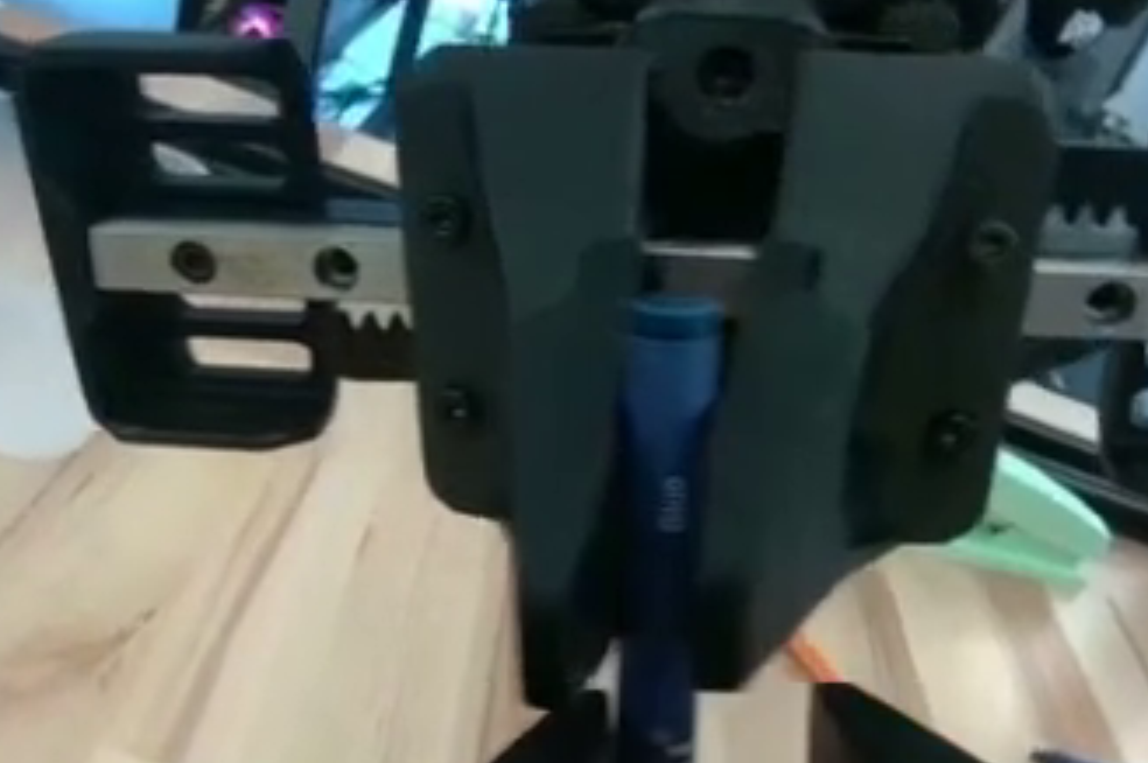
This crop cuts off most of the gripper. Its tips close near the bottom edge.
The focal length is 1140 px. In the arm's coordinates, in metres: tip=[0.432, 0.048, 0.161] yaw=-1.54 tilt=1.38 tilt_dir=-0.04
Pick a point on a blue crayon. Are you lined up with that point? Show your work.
Blue crayon: at (656, 565)
Spot straight below the gripper: (708, 737)
Offset right in the image ≈ -0.013 m
Offset up in the image ≈ -0.009 m (measured in the arm's xy plane; from this camera angle, the point appears above the landing spot)
Image right, in the arm's axes = (cos(yaw), sin(yaw)) = (cos(-1.54), sin(-1.54)) = (0.031, -1.000)
Image up, in the arm's axes = (-sin(yaw), cos(yaw)) = (1.000, 0.031)
Move = offset right · image right + offset up · image up = -0.013 · (0.031, -1.000) + (-0.009) · (1.000, 0.031) = (-0.009, 0.013) m
New position = tip + move = (0.432, 0.048) + (-0.009, 0.013) = (0.423, 0.061) m
Length of the move = √((-0.009)² + 0.013²) = 0.016 m
Lined up (within 0.02 m)? 0.016 < 0.02, so yes
